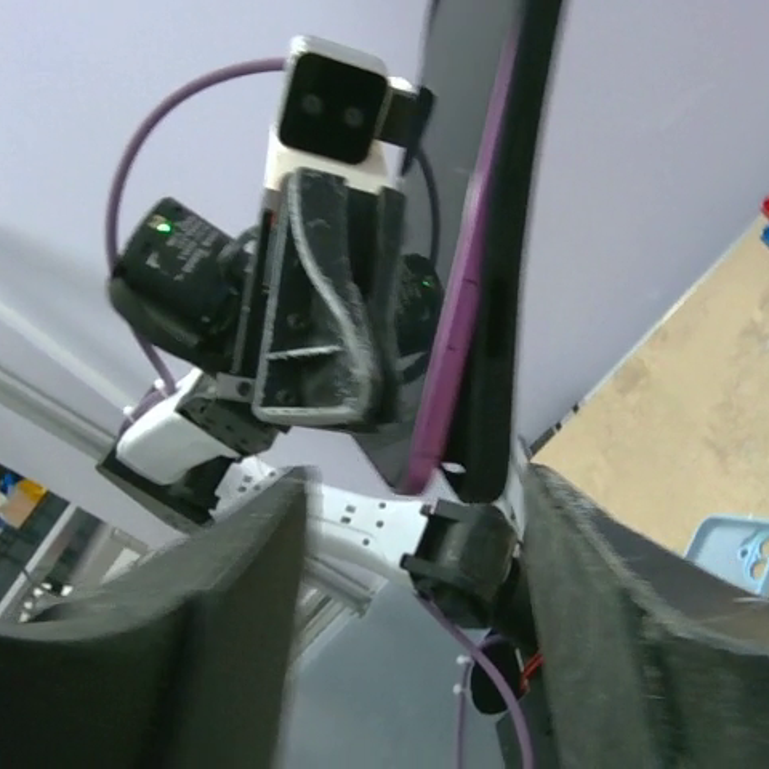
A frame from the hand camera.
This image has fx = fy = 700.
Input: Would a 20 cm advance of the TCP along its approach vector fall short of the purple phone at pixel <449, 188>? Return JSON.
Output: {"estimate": false}
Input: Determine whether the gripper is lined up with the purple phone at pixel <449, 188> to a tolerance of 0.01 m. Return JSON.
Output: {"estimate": false}
